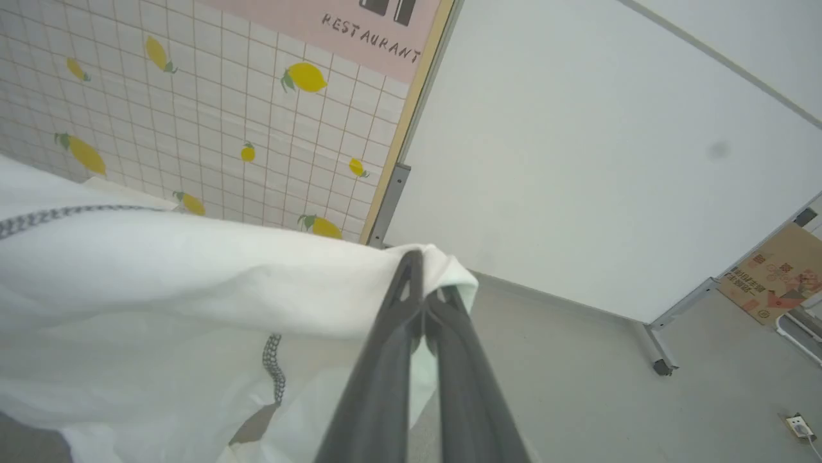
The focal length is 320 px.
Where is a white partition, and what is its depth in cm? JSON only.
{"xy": [577, 160], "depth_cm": 84.3}
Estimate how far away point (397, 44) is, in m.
0.55
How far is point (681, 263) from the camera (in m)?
1.04
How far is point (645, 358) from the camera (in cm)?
117.5
